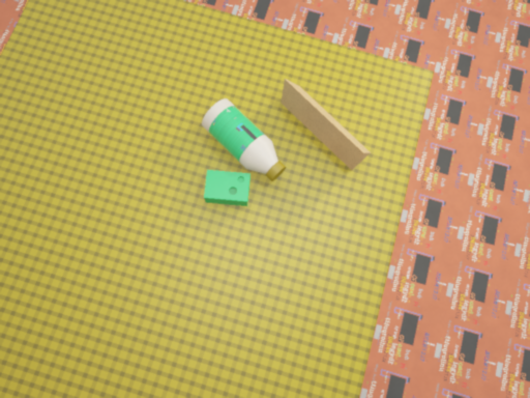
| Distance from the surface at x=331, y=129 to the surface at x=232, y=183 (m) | 0.164 |
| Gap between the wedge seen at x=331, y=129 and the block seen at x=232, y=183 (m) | 0.124 |
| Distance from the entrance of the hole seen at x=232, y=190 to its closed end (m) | 0.006 |
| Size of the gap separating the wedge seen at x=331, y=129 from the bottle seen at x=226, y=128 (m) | 0.067 |
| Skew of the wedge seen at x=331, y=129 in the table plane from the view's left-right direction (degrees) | 46 |
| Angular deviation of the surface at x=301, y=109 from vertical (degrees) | 0 |
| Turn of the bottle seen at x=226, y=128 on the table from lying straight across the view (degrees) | 45 |
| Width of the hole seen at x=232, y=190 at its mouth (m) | 0.012 |
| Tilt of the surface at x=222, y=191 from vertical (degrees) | 90 |
